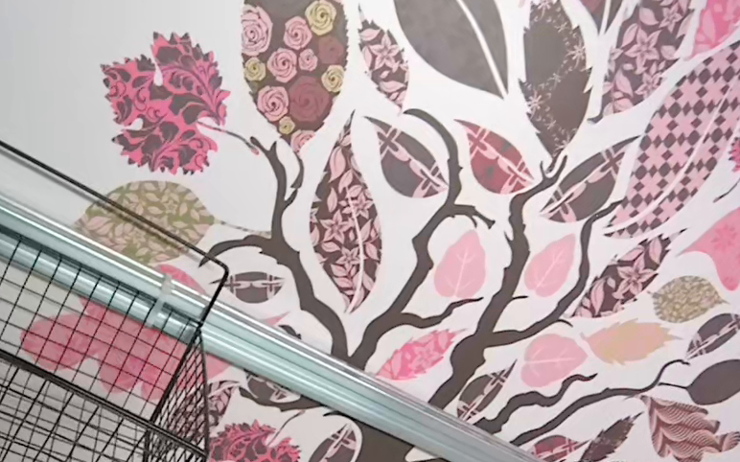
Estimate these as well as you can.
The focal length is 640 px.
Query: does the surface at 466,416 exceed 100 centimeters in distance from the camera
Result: nope
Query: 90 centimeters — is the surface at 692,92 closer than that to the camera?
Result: yep
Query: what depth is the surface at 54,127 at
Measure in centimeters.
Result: 42.4 centimeters from the camera.
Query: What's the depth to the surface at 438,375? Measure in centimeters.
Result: Its depth is about 57.6 centimeters.
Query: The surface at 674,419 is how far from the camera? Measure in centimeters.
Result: Looks like 67.6 centimeters.
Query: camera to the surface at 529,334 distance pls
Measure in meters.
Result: 0.589 meters from the camera.
